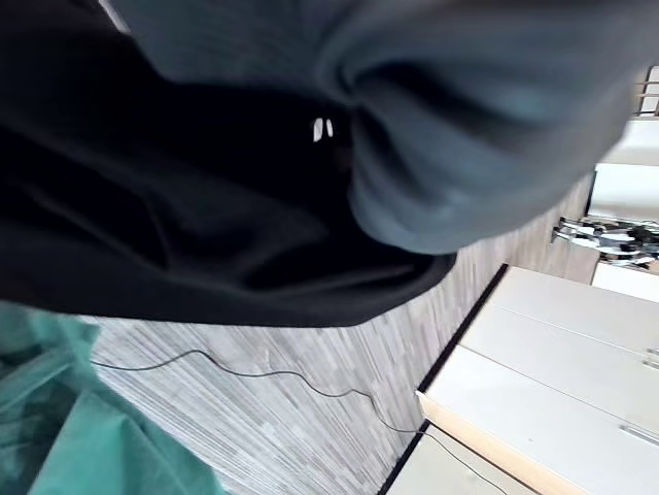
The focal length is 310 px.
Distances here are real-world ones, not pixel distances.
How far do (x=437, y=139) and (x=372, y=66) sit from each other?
0.054 ft

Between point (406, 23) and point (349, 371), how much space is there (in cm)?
151.4

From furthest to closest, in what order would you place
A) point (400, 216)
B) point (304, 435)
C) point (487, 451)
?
1. point (487, 451)
2. point (304, 435)
3. point (400, 216)

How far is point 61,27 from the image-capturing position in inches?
3.04

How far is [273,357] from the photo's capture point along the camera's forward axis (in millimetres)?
1065

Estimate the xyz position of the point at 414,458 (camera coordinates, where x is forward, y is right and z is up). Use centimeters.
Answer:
(192.6, 47.6, -122.9)

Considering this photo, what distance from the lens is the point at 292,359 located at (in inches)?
44.80

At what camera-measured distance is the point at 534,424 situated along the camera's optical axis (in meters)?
1.510

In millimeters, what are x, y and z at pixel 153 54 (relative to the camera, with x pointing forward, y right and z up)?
(62, -36, 41)

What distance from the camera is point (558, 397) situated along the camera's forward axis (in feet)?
5.077

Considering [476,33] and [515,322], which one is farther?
[515,322]

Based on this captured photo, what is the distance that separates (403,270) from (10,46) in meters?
0.114

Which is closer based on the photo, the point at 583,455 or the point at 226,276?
the point at 226,276

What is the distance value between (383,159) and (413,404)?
234.8 cm

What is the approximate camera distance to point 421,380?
2.103 metres

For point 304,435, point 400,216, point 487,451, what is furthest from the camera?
point 487,451

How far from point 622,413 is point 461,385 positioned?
0.696 metres

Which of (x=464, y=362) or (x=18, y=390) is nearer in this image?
(x=18, y=390)

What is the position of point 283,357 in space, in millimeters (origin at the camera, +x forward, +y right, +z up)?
(1098, -190, -347)

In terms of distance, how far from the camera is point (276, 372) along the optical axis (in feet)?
3.590

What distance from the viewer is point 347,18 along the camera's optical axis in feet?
0.143

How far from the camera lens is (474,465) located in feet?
5.880

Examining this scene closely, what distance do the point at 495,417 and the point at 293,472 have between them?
1.034 m
